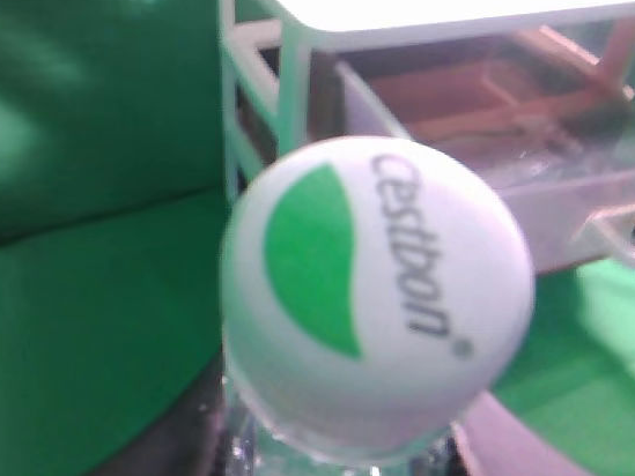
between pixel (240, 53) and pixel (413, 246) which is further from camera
pixel (240, 53)
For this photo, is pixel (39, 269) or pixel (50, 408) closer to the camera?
pixel (50, 408)
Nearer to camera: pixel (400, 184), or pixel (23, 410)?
pixel (400, 184)
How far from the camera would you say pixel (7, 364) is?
0.505 metres
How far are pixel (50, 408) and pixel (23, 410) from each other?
0.020 metres
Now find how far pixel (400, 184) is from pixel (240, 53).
0.484 metres
